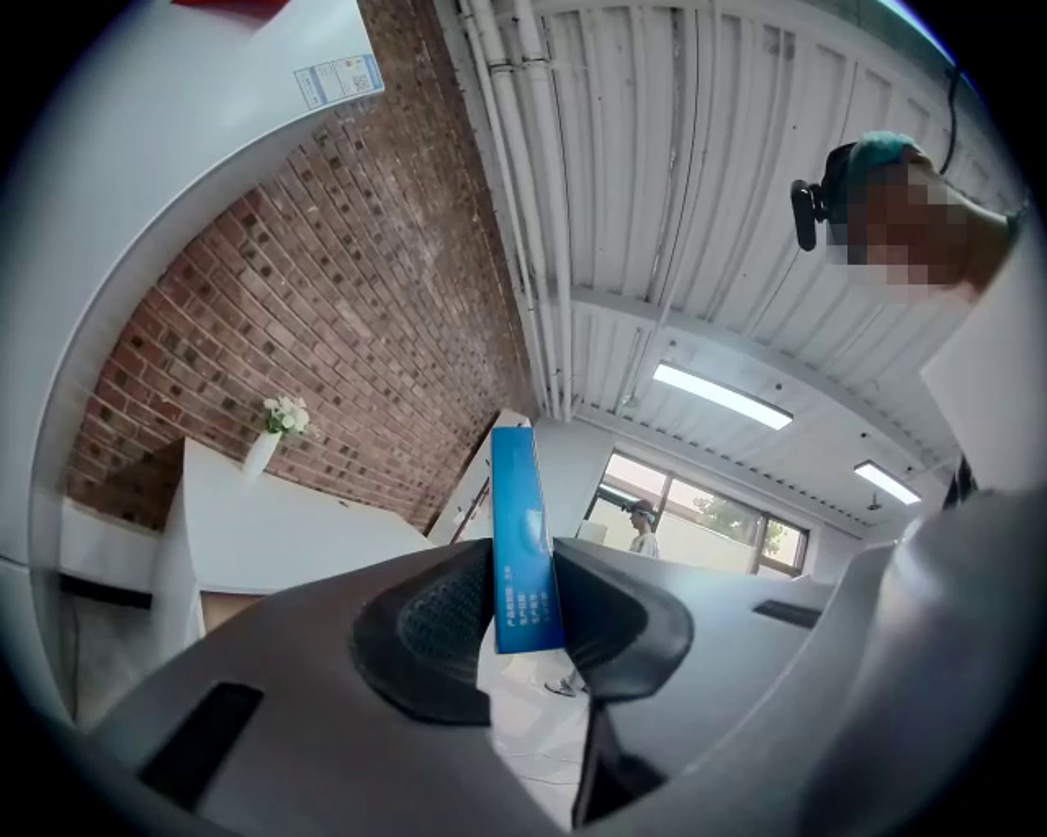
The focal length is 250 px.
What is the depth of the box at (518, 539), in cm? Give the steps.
Physical size: about 2.4 cm
Edge pixels: (492, 541), (550, 538)
Size in pixels = sqrt((550 - 492)^2 + (541 - 538)^2) = 58 px
Depth = focal length * physical size / size in pixels = 250 * 2.4 / 58 = 10.3 cm
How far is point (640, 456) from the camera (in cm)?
323.3
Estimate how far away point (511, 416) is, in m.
2.152
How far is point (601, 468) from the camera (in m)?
3.024
